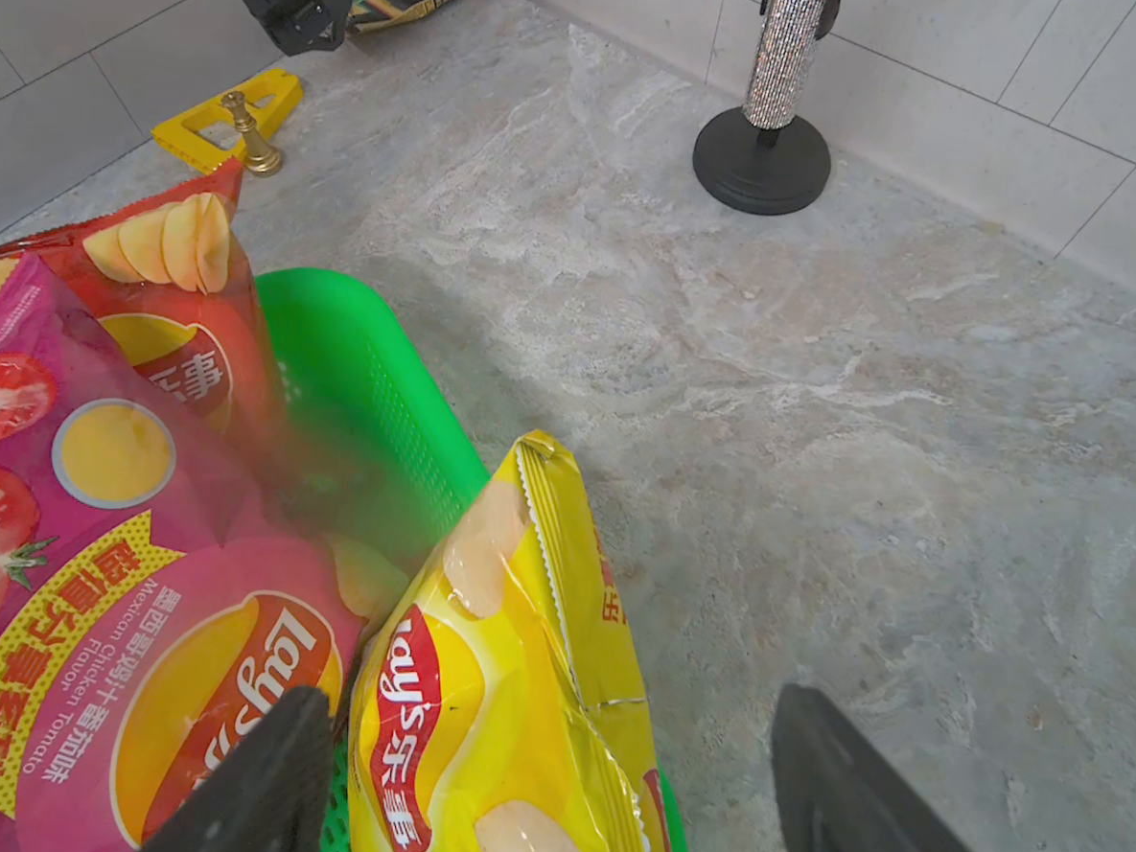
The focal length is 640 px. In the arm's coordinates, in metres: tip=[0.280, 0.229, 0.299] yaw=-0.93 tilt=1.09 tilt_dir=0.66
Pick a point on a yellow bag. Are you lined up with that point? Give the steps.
Yellow bag: at (504, 785)
Where the gripper would land if lowered vertically: (566, 780)
Offset right in the image: about -0.019 m
Offset up in the image: about 0.000 m
Image right, in the arm's axes = (cos(yaw), sin(yaw)) = (cos(-0.93), sin(-0.93)) = (0.598, -0.802)
Image up, in the arm's axes = (-sin(yaw), cos(yaw)) = (0.802, 0.598)
Move = offset right * image right + offset up * image up = -0.019 * (0.598, -0.802) + 0.000 * (0.802, 0.598) = (-0.011, 0.015) m
New position = tip + move = (0.280, 0.229) + (-0.011, 0.015) = (0.269, 0.244) m
Distance to move = sqrt((-0.011)^2 + 0.015^2) = 0.019 m
Lined up (within 0.02 m)? 0.019 < 0.02, so yes
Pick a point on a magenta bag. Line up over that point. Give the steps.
Magenta bag: at (51, 606)
Where the gripper would land if lowered vertically: (566, 780)
Offset right in the image: about -0.181 m
Offset up in the image: about 0.049 m
Image right, in the arm's axes = (cos(yaw), sin(yaw)) = (cos(-0.93), sin(-0.93)) = (0.598, -0.802)
Image up, in the arm's axes = (-sin(yaw), cos(yaw)) = (0.802, 0.598)
Move = offset right * image right + offset up * image up = -0.181 * (0.598, -0.802) + 0.049 * (0.802, 0.598) = (-0.069, 0.174) m
New position = tip + move = (0.280, 0.229) + (-0.069, 0.174) = (0.211, 0.403) m
Distance to move = sqrt((-0.069)^2 + 0.174^2) = 0.187 m
Lined up before the move (within 0.02 m)? 0.187 >= 0.02, so no
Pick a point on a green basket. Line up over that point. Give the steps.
Green basket: at (358, 381)
Where the gripper would land if lowered vertically: (566, 780)
Offset right in the image: about -0.129 m
Offset up in the image: about 0.201 m
Image right, in the arm's axes = (cos(yaw), sin(yaw)) = (cos(-0.93), sin(-0.93)) = (0.598, -0.802)
Image up, in the arm's axes = (-sin(yaw), cos(yaw)) = (0.802, 0.598)
Move = offset right * image right + offset up * image up = -0.129 * (0.598, -0.802) + 0.201 * (0.802, 0.598) = (0.084, 0.224) m
New position = tip + move = (0.280, 0.229) + (0.084, 0.224) = (0.364, 0.453) m
Distance to move = sqrt(0.084^2 + 0.224^2) = 0.239 m
Lined up before the move (within 0.02 m)? 0.239 >= 0.02, so no
